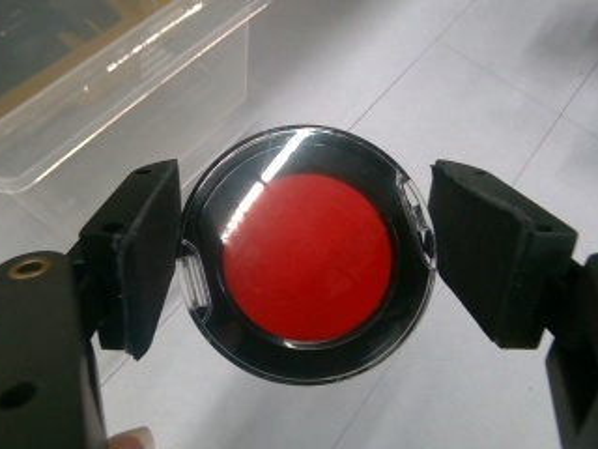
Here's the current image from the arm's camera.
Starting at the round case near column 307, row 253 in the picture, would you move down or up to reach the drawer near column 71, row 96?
Up
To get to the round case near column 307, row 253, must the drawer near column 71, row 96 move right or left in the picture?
Right
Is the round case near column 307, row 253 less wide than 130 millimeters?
Yep
